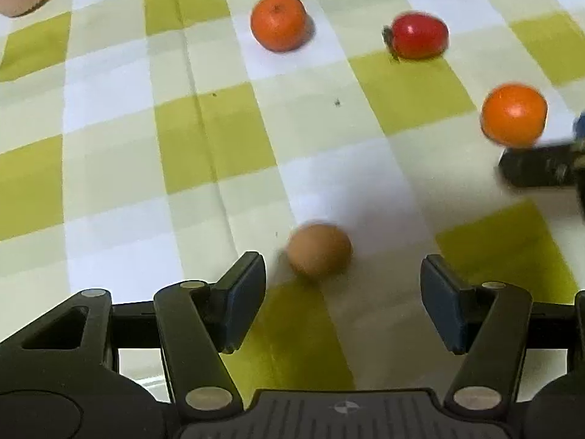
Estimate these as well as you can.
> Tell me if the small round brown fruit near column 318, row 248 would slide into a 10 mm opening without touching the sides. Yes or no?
no
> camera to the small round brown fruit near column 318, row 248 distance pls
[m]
approx. 0.19 m
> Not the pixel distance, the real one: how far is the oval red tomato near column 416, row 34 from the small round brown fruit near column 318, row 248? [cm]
approx. 13 cm
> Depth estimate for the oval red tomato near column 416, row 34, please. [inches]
approx. 10 in
